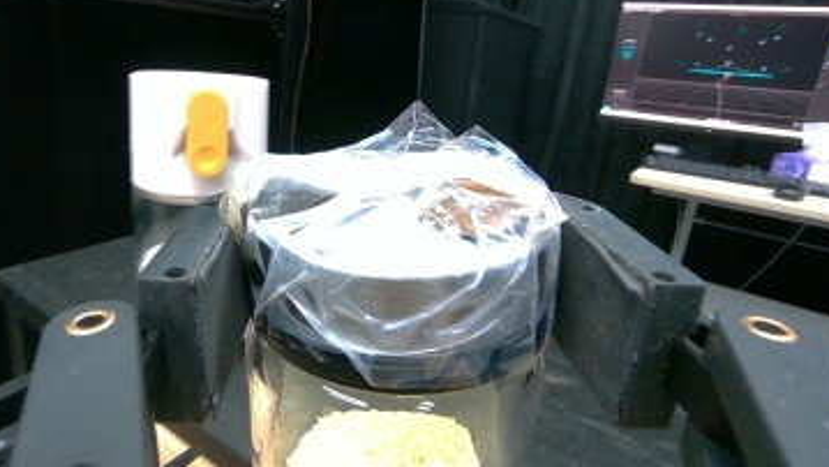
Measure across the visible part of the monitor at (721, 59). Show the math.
Actual size: about 34.6 cm
Edge pixels: (720, 131), (723, 6)
Apparent size = sqrt((723 - 720)^2 + (131 - 6)^2) = 125 px
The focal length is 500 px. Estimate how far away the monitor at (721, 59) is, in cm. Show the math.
Distance from the camera = focal length * actual size / apparent size = 500 * 34.6 / 125 = 138.4 cm
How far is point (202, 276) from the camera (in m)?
0.068
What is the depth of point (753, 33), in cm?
135.5
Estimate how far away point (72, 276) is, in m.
0.306
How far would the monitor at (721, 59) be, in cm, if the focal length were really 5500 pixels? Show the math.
Distance from the camera = focal length * actual size / apparent size = 5500 * 34.6 / 125 = 1522.4 cm
